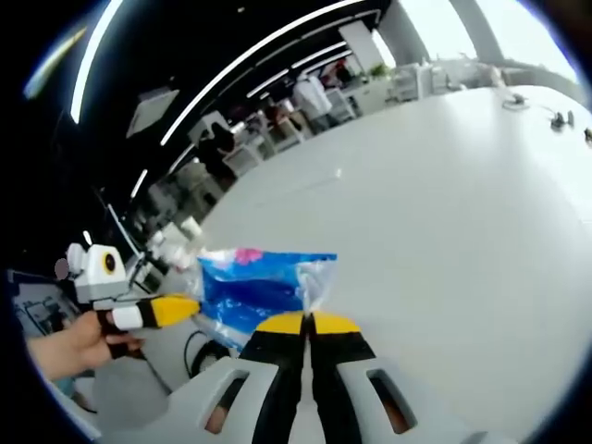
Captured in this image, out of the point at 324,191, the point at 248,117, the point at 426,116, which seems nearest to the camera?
the point at 324,191

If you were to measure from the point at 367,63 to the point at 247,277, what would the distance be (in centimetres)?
599.5

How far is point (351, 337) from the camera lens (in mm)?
79

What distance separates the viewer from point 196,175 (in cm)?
433.2

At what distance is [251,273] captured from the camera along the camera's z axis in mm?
158

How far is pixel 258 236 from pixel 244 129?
12.253 ft

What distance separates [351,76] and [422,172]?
5.582m

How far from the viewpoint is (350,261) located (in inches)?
10.91

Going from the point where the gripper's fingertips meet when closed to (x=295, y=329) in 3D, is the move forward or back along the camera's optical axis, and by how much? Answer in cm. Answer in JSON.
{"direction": "back", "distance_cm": 4.2}

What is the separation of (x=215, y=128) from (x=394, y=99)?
3.022 m

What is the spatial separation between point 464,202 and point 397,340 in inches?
8.91

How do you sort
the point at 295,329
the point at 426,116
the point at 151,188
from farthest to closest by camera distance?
the point at 151,188 → the point at 426,116 → the point at 295,329

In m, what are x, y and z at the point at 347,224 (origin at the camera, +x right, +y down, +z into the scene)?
(0.076, -0.002, 0.342)

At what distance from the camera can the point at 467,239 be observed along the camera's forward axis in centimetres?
18.8

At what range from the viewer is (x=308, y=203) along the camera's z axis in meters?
0.476

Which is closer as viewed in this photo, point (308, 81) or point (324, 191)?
point (324, 191)

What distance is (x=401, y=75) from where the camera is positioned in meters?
2.039

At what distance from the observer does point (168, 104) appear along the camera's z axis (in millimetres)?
2448

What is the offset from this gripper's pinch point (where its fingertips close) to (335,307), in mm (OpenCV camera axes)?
(28, 49, 104)

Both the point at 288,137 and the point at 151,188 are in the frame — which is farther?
the point at 151,188

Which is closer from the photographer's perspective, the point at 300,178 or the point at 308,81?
the point at 300,178

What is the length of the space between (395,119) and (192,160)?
15.911 feet

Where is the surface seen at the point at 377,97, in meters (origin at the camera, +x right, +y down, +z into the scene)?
(1.136, -1.989, 2.419)

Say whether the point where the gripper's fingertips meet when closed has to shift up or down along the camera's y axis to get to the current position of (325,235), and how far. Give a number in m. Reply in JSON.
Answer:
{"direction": "up", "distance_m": 0.038}

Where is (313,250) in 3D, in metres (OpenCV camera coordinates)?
(0.015, 0.042, 0.337)

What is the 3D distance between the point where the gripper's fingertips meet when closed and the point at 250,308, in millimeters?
61

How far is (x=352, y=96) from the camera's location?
2.478 metres
